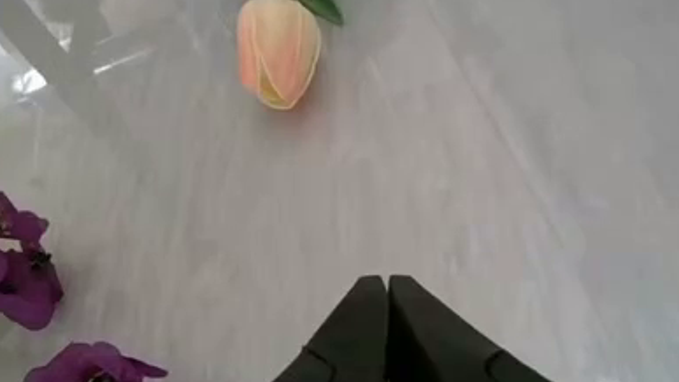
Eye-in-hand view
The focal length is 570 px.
(1) Between pixel (416,30) and pixel (244,325), what's the distance? [millimetres] A rough figure will do.
Solution: 136mm
(2) What depth does the camera see pixel (560,286) at? [millimetres] A rough figure will do.
Solution: 151mm
(3) Is it pixel (267,349) or pixel (35,179) that's closer to the camera?
Solution: Pixel (267,349)
(4) how far is it pixel (35,179) to pixel (464,93)
[millimetres] A rough figure will do.
Solution: 182mm
